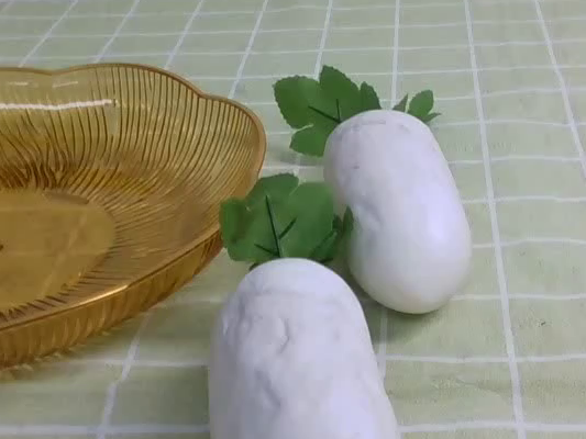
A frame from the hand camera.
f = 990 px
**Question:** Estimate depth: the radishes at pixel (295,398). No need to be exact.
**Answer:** ~28 centimetres

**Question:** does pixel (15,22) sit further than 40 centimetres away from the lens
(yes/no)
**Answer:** yes

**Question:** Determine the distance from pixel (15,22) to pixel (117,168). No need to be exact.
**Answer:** ~30 centimetres

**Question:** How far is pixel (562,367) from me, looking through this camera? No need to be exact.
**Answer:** ~36 centimetres

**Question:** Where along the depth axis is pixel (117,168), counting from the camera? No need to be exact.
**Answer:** ~50 centimetres

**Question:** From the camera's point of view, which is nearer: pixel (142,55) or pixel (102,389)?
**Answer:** pixel (102,389)

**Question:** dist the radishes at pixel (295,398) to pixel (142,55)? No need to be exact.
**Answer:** ~43 centimetres

